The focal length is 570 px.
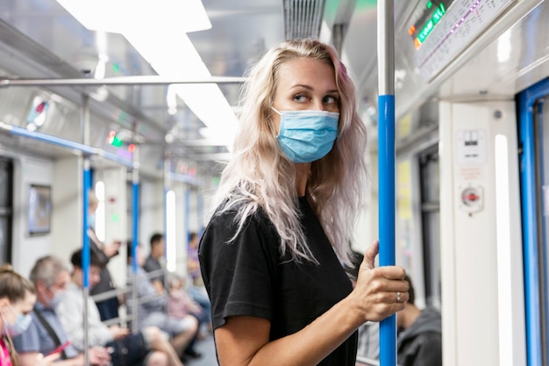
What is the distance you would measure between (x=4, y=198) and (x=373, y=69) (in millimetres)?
3575

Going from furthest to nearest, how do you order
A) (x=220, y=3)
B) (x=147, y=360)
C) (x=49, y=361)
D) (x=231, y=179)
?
1. (x=147, y=360)
2. (x=49, y=361)
3. (x=220, y=3)
4. (x=231, y=179)

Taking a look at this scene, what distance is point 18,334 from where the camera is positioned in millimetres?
4125

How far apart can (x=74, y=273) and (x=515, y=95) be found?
13.6 feet

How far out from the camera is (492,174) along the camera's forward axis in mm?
2896

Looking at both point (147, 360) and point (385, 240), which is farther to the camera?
point (147, 360)

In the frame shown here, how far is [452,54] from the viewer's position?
226 centimetres

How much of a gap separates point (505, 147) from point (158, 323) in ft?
16.9

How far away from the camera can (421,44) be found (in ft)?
8.46

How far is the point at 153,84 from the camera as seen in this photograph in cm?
290

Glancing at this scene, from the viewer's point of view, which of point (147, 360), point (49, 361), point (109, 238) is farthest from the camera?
point (109, 238)

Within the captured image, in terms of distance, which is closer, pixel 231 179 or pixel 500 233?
pixel 231 179

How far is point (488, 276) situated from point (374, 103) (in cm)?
197

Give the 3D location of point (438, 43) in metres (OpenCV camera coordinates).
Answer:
(0.67, -0.57, 2.36)

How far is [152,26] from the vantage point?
261 centimetres

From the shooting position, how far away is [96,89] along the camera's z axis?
464 centimetres

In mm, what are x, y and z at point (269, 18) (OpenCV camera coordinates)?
(-24, -811, 2840)

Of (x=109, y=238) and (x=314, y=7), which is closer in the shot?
(x=314, y=7)

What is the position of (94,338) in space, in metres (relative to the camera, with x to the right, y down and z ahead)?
(-1.63, 1.40, 5.19)

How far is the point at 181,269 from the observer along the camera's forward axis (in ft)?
35.5

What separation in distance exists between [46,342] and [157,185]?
210 inches

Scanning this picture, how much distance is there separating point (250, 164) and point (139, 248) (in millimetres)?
6608

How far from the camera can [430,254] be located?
5480 mm
